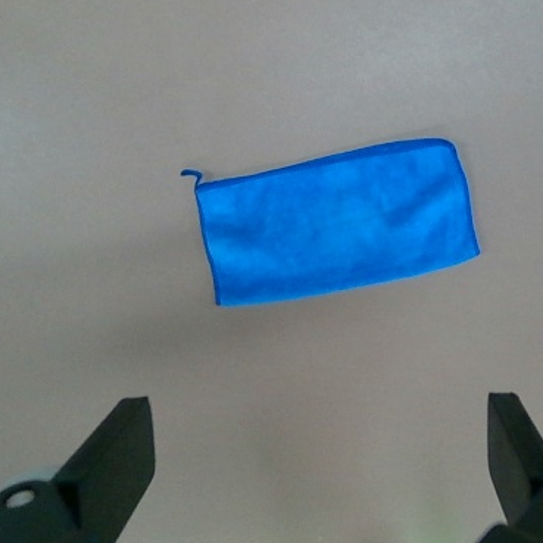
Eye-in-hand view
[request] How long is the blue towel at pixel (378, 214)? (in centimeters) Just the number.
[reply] 29.4
